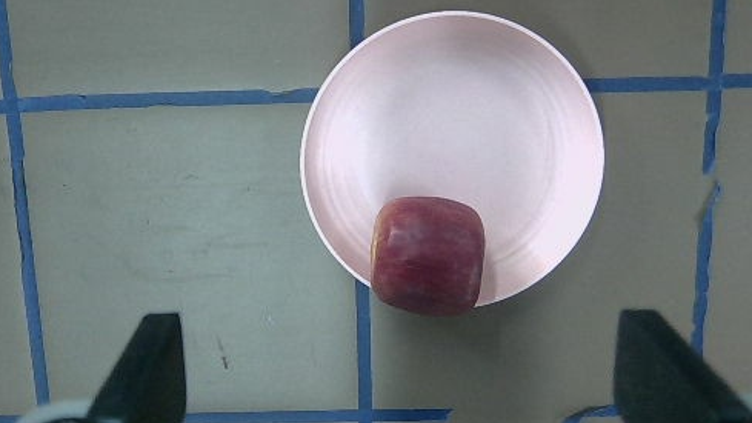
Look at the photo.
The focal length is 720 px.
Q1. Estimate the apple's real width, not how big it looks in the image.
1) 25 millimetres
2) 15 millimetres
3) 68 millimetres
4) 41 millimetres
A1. 3)

